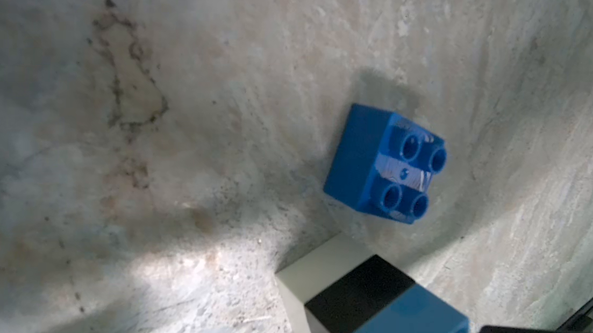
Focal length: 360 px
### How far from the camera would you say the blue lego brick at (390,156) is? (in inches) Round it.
I'd say 4 inches.

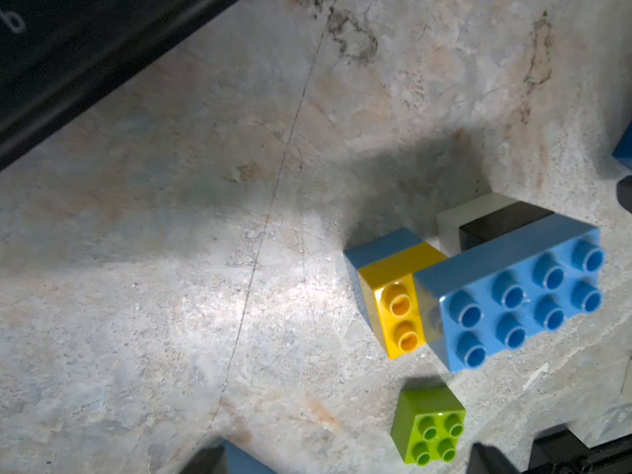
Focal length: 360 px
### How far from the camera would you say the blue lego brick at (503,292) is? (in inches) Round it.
I'd say 5 inches.

